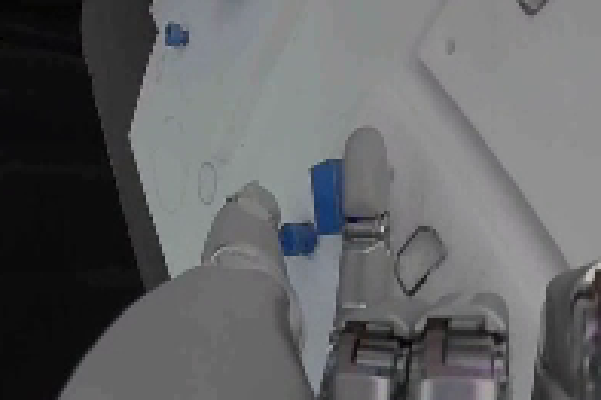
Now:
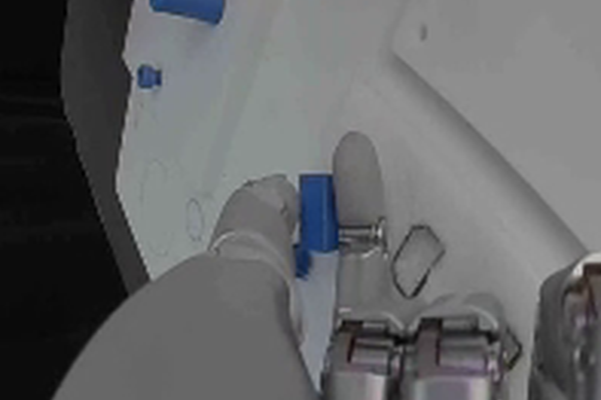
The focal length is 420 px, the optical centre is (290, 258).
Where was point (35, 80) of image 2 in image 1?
[55, 17]
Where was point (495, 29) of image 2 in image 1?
[519, 57]
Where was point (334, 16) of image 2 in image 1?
[365, 12]
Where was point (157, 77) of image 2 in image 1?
[184, 37]
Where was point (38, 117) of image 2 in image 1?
[55, 54]
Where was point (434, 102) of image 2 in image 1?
[453, 114]
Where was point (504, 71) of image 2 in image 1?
[523, 99]
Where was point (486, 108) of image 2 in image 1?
[502, 130]
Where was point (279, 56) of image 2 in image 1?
[307, 40]
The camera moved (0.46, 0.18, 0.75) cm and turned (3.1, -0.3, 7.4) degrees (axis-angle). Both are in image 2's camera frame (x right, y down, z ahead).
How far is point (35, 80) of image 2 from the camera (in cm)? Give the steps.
In image 1: (55, 17)
Lens distortion: too large to triangulate
Depth: about 95.1 cm
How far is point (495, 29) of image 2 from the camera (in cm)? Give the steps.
In image 1: (519, 57)
Lens distortion: too large to triangulate
Depth: about 11.2 cm
